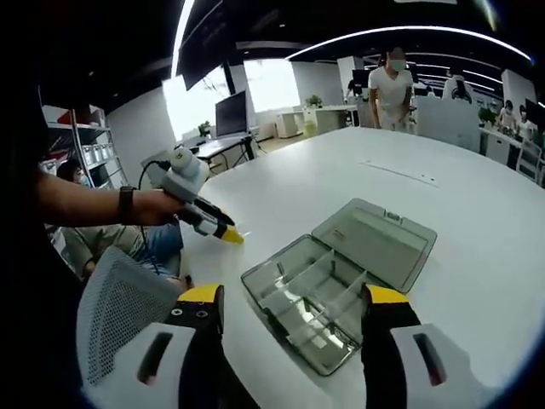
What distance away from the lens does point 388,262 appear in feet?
0.638

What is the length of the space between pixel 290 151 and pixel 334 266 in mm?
695

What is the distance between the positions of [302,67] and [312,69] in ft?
1.418

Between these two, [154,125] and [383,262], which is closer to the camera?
[383,262]

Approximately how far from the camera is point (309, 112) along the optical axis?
3809mm

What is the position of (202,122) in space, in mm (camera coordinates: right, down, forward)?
(-2045, -2063, 3653)

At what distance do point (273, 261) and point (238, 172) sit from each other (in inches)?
22.08

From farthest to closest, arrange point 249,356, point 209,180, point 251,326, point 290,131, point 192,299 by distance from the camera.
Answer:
point 290,131
point 209,180
point 251,326
point 249,356
point 192,299

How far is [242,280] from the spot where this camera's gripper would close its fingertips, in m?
0.110

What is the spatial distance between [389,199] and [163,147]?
457.1 cm

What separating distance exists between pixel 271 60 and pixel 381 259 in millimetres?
5819

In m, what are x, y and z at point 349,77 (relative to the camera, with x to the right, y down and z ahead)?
(2.235, -4.642, 4.875)

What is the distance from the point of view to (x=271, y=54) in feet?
12.391

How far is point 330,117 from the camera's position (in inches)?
153.74

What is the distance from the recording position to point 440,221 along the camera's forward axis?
0.856 ft

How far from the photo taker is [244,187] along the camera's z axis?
1.891 ft

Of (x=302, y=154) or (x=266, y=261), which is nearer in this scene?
(x=266, y=261)

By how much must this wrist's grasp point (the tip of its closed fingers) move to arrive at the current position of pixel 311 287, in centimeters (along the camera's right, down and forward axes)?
(2.2, 5.4, 10.0)

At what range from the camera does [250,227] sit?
38.0 cm

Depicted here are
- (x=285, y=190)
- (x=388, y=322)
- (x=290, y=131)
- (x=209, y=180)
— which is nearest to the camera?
(x=388, y=322)

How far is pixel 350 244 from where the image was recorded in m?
0.238

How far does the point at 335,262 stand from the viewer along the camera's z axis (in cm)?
22.7

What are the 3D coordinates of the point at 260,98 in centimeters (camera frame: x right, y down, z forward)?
(-74.3, -304.8, 432.4)

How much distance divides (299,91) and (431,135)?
5.191 metres

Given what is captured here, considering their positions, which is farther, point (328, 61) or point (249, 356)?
point (328, 61)

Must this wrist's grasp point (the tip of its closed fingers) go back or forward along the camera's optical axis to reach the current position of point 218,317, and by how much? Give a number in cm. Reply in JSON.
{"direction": "back", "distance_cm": 5.3}

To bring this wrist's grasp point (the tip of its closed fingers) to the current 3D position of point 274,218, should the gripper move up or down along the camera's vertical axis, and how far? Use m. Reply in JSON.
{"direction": "up", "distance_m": 0.031}
